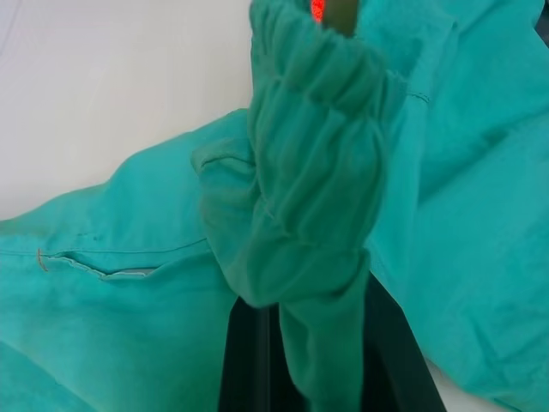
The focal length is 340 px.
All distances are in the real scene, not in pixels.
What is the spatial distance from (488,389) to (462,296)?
3.6 centimetres

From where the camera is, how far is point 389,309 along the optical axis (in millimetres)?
66

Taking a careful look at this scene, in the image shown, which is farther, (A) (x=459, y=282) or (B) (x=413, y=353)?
(A) (x=459, y=282)

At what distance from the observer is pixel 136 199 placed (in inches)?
5.67

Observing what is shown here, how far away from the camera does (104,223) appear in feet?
0.467

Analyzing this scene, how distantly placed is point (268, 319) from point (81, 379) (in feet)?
0.342

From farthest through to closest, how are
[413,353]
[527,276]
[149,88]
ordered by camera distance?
[149,88] > [527,276] > [413,353]

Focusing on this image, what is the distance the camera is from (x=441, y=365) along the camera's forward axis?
131 mm

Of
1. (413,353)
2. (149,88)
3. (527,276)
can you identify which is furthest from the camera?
(149,88)

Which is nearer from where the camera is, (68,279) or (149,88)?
(68,279)

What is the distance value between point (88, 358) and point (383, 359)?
0.118 m

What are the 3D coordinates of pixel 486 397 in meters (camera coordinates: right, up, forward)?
(0.082, -0.074, 0.131)

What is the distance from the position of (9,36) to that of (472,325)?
15.43 inches

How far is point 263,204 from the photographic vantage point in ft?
0.230

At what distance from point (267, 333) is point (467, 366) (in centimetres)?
10.9

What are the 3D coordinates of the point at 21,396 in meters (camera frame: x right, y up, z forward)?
(-0.098, -0.073, 0.129)

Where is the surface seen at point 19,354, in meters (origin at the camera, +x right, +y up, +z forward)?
(-0.103, -0.059, 0.134)

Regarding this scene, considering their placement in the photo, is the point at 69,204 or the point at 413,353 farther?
the point at 69,204

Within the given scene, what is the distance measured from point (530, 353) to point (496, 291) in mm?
25

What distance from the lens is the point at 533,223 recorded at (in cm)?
13.5

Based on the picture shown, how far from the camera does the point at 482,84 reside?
0.506 ft

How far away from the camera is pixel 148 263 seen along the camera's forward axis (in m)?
0.133

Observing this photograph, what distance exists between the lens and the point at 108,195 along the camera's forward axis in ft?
0.486
